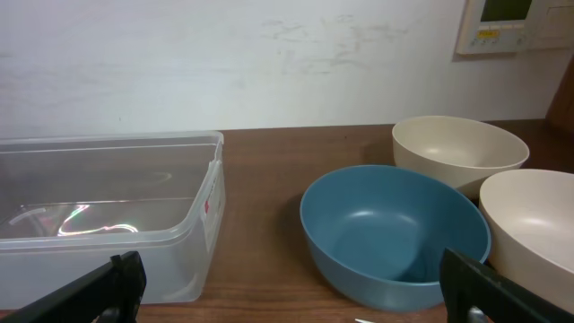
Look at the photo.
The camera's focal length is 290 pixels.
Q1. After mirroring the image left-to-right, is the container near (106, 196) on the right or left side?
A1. Right.

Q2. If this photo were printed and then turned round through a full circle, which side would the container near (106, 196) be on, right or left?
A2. Left.

